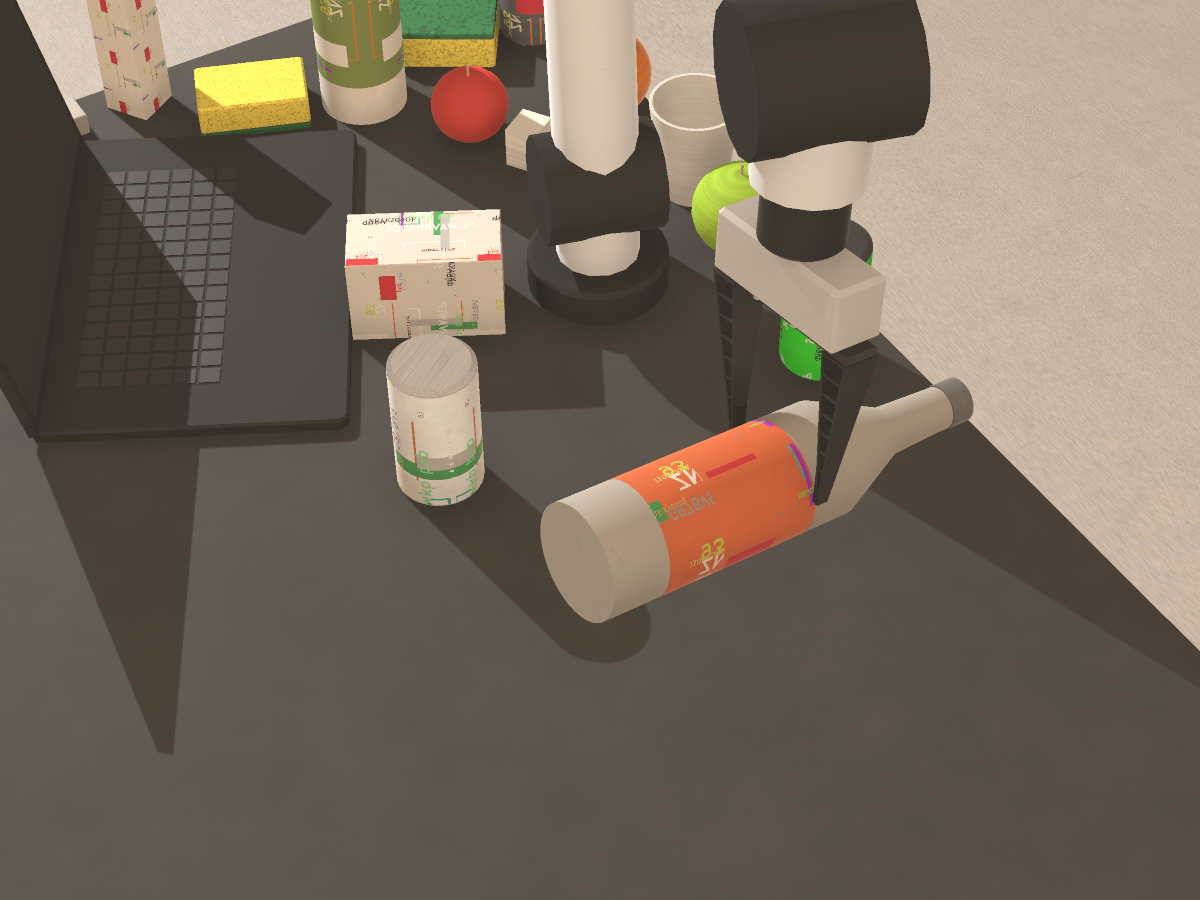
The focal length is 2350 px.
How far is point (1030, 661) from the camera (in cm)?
165.3
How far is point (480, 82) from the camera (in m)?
2.020
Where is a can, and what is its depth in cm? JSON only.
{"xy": [436, 419], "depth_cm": 168.9}
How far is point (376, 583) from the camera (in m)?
1.708
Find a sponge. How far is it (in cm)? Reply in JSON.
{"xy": [252, 97], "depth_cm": 205.1}
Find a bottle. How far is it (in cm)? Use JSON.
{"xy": [723, 500], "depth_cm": 138.9}
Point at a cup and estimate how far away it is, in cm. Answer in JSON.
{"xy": [689, 131], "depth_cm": 192.4}
